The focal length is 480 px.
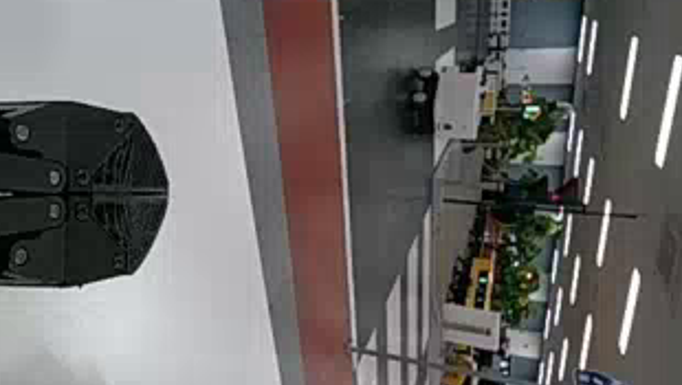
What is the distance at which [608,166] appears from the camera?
27.814 feet

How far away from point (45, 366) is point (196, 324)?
142mm

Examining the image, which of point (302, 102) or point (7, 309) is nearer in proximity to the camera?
point (7, 309)

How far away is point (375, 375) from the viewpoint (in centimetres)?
447.3

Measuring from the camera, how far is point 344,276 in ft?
11.337

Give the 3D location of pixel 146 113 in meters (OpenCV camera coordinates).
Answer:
(-0.142, -0.058, 0.341)

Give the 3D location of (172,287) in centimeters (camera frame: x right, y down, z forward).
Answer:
(-13.8, 7.8, 38.5)

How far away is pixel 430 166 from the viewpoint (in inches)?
257.37

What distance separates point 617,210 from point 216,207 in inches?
336.38

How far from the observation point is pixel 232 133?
0.444m

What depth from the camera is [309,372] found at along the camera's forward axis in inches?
117.43

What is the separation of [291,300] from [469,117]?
3074 mm

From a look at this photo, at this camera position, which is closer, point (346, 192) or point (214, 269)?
point (214, 269)

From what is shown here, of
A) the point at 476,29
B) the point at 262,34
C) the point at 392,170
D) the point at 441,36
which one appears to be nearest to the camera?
the point at 262,34

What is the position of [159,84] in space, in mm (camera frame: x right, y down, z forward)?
(-136, -81, 351)

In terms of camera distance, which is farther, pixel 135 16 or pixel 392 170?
pixel 392 170

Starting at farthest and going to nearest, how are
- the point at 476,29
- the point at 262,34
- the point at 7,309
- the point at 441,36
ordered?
the point at 476,29 > the point at 441,36 > the point at 262,34 > the point at 7,309

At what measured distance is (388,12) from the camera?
13.304ft

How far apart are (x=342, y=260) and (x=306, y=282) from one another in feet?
2.009

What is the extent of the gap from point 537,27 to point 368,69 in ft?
36.835

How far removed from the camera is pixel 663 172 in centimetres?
559.9

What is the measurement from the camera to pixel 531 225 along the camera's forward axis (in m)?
11.659

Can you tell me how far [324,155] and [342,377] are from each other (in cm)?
178.4
